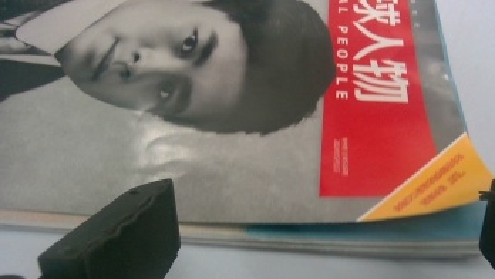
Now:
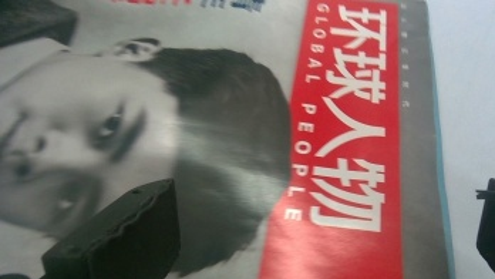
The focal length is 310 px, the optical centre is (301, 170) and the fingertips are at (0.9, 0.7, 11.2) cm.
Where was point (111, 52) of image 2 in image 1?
out of view
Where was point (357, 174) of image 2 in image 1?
[386, 69]
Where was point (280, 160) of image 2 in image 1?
[326, 61]
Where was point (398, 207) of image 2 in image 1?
[419, 87]
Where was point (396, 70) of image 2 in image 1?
[406, 4]
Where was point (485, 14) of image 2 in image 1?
out of view
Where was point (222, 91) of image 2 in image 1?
[274, 19]
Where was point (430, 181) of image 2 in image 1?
[440, 71]
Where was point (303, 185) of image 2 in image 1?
[346, 77]
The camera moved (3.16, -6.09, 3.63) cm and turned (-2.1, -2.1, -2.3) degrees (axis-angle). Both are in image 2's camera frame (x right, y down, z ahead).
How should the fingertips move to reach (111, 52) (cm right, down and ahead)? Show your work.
Same point in image 1: out of view, so can't triangulate
Estimated depth ~ 15.8 cm
Right of the camera = (x - centre x) * depth / focal length = (111 - 301) * 15.8 / 310 = -9.7 cm
Down from the camera = (y - centre y) * depth / focal length = (52 - 170) * 15.8 / 310 = -6.0 cm
Offset = (right, down, depth) - fingertips = (-9.7, -6.0, 15.8) - (0.9, 0.7, 11.2) = (-10.6, -6.7, 4.6) cm
Is that point where the fingertips would close? no
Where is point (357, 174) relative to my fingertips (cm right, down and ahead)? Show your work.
Same point in image 1: (386, 69)
Lens distortion: small
Corrected for the turn = (386, 69) rotated by (2.1, 2.1, 2.3) degrees = (404, 59)
Shift in y = 59 - 174 = -115 px
Pixels from centre = 59 - 170 = -111 px
Depth = (focal length * move down - pixels from centre * move ahead) / shift = (310 * (-6.09) - (-111) * 3.63) / (-115) = (-1887.9 - (-402.93)) / (-115) = -1484.97 / (-115) = 12.9 cm
Right of the camera = (x - centre x) * depth / focal length = (357 - 301) * 12.9 / 310 = 2.3 cm
Down from the camera = (y - centre y) * depth / focal length = (174 - 170) * 12.9 / 310 = 0.2 cm
Offset = (right, down, depth) - fingertips = (2.3, 0.2, 12.9) - (0.9, 0.7, 11.2) = (1.4, -0.5, 1.7) cm
Is that point where the fingertips would close? no
